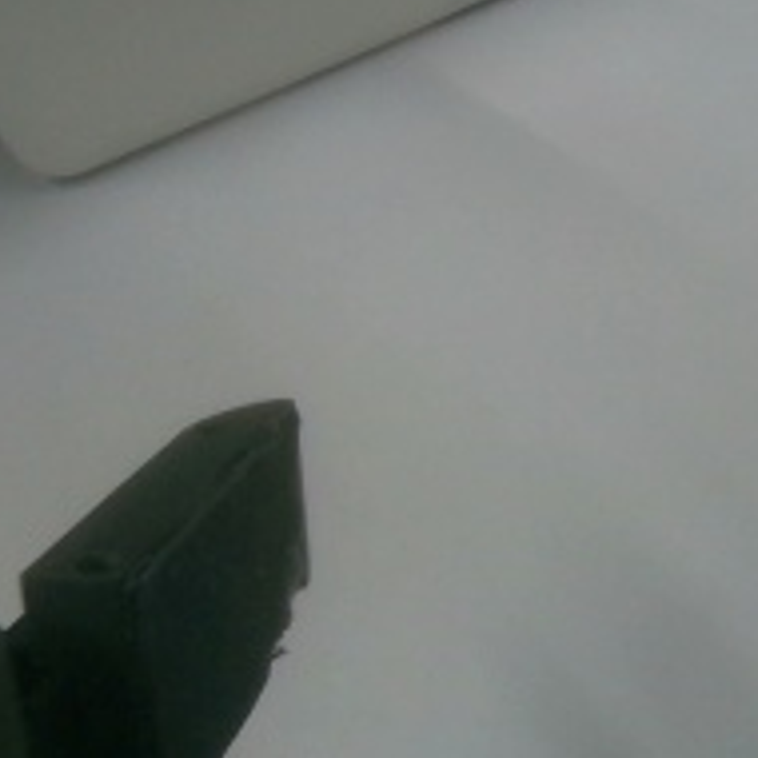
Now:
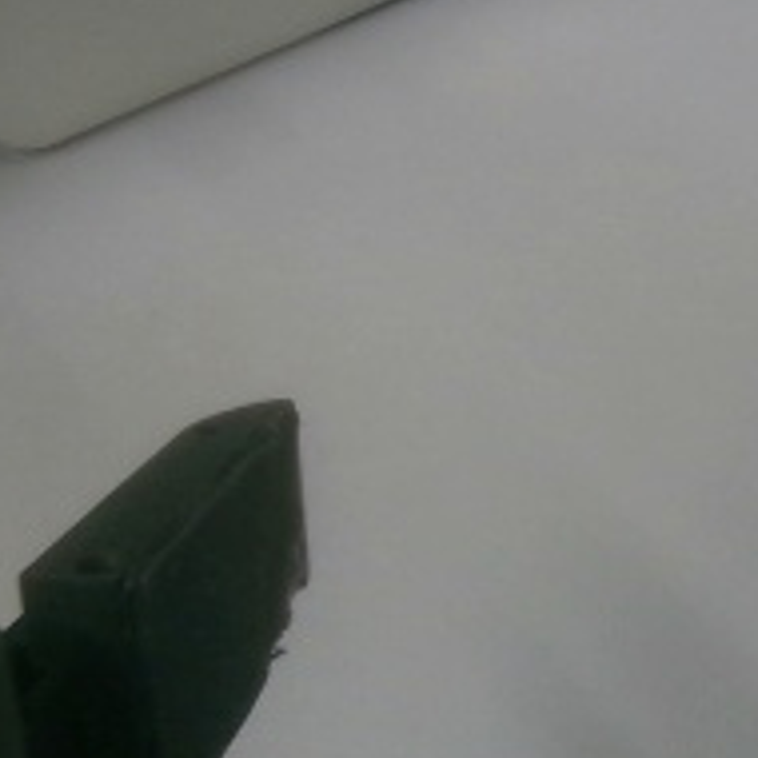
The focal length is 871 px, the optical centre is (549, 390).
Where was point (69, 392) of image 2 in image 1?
[101, 441]
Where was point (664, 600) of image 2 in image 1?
[745, 690]
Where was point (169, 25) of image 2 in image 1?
[205, 49]
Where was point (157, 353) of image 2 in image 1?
[193, 399]
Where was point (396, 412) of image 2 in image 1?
[449, 471]
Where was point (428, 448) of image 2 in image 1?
[484, 512]
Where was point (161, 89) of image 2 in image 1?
[195, 115]
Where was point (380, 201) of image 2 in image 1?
[426, 237]
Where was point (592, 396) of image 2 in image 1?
[658, 457]
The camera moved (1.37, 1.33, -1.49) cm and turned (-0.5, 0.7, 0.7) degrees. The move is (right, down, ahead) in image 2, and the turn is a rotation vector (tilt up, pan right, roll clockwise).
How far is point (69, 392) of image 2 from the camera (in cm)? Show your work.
Same point in image 1: (101, 441)
Lens distortion: small
Corrected for the turn = (101, 441) rotated by (0.5, -0.7, -0.7) degrees = (88, 439)
Disparity in y = 439 - 392 = 47 px
Pixels from centre = 439 - 390 = 49 px
Depth = (focal length × move down - pixels from centre × move ahead) / disparity = (871 × 1.33 - 49 × (-1.49)) / 47 = (1158.43 - (-73.01)) / 47 = 1231.44 / 47 = 26.2 cm
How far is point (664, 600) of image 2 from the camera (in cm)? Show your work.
Same point in image 1: (745, 690)
Lens distortion: small
Corrected for the turn = (745, 690) rotated by (0.5, -0.7, -0.7) degrees = (737, 678)
Disparity in y = 678 - 600 = 78 px
Pixels from centre = 678 - 390 = 288 px
Depth = (focal length × move down - pixels from centre × move ahead) / disparity = (871 × 1.33 - 288 × (-1.49)) / 78 = (1158.43 - (-429.12)) / 78 = 1587.55 / 78 = 20.4 cm
